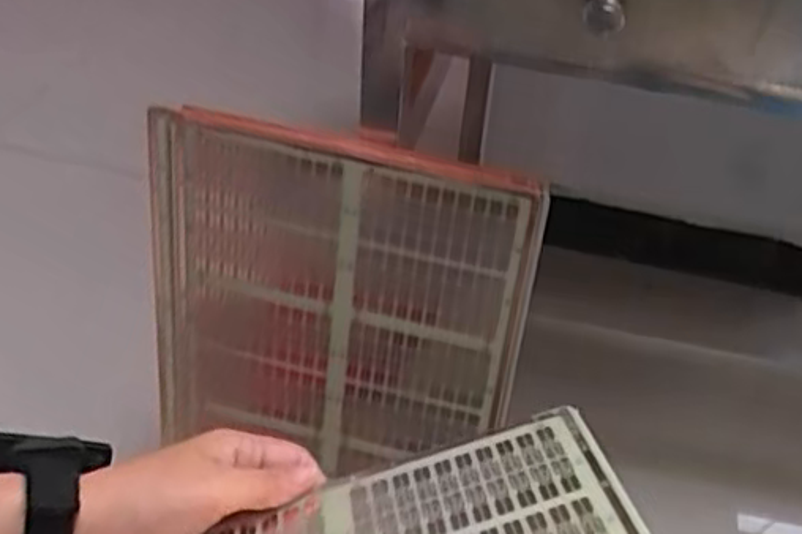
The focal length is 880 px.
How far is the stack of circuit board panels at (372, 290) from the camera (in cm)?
69.7
